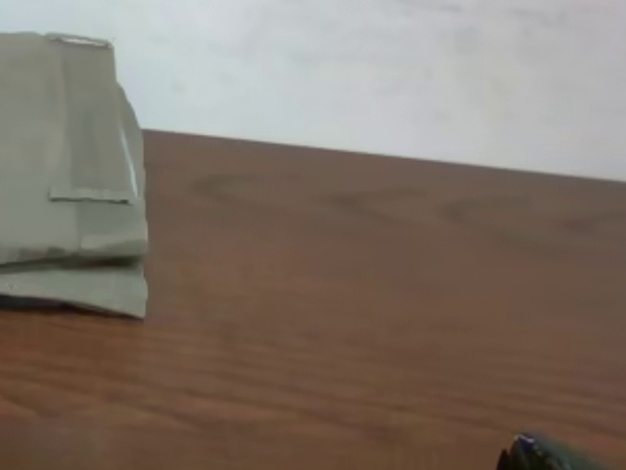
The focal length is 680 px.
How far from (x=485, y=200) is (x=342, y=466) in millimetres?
347

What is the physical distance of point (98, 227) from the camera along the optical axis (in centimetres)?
35.3

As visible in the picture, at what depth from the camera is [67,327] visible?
35.3 centimetres

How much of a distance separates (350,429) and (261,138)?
1.085ft

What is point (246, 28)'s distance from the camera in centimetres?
55.5

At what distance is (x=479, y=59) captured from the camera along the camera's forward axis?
0.610 m

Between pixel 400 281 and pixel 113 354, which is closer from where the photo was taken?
pixel 113 354

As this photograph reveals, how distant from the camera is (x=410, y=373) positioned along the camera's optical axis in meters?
0.393

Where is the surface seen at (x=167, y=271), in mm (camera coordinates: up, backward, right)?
(-23, -418, -92)

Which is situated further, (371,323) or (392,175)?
(392,175)

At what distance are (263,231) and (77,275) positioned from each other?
163 millimetres

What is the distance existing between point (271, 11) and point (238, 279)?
0.243 m

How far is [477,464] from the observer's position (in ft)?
1.132

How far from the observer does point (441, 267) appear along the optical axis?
50.0 cm

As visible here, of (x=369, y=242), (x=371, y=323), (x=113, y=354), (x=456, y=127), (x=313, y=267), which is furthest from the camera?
(x=456, y=127)

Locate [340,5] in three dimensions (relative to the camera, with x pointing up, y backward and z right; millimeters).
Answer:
(186, -561, 19)

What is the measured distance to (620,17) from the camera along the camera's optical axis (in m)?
0.616

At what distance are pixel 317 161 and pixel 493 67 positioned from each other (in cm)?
16.9

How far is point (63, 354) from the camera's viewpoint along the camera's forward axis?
335 millimetres

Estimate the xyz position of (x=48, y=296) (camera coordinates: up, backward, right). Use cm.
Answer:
(-3.3, -34.1, -14.0)

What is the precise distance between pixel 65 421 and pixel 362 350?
0.174 meters

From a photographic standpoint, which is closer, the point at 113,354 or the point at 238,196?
the point at 113,354

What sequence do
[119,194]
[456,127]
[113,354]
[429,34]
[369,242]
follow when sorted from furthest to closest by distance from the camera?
[456,127] → [429,34] → [369,242] → [119,194] → [113,354]
